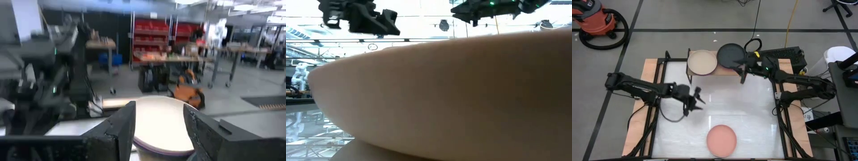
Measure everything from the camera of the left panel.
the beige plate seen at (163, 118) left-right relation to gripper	right
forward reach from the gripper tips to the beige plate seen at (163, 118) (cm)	21.9
